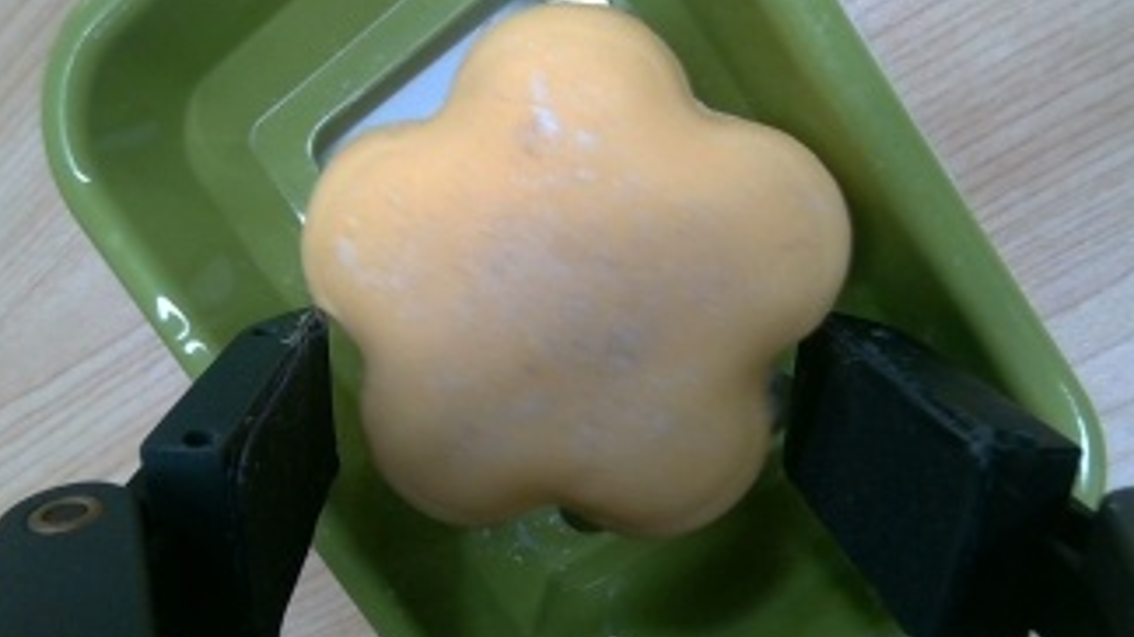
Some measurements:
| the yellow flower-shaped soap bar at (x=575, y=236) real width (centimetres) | 5.1 |
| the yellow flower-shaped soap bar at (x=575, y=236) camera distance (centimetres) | 7.2 |
